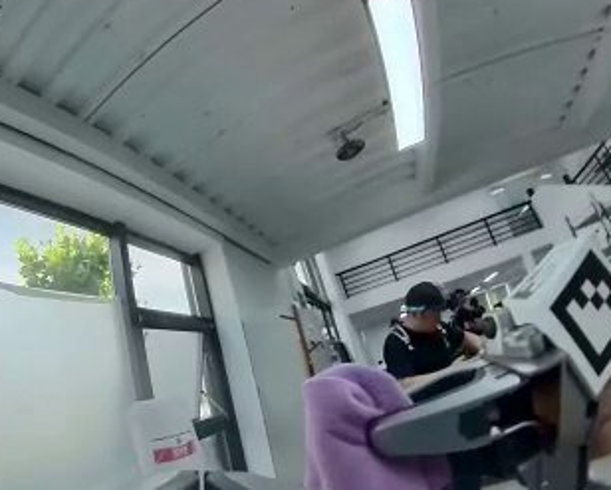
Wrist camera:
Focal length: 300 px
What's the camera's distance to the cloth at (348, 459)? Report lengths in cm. About 17.1 cm.
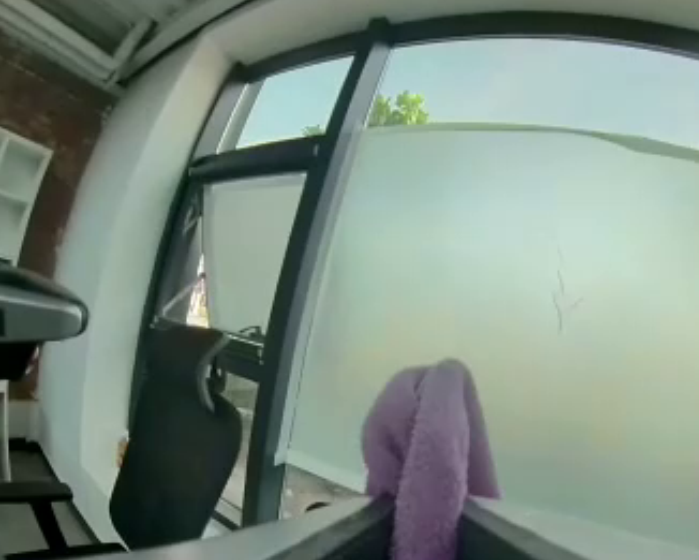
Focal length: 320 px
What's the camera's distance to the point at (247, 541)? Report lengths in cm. About 6.2 cm.
